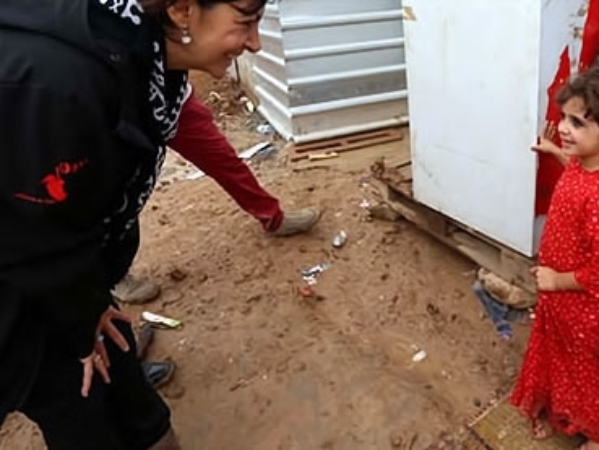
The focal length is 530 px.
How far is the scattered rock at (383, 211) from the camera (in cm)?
279.3
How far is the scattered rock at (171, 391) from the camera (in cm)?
193.5
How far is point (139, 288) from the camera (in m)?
2.402
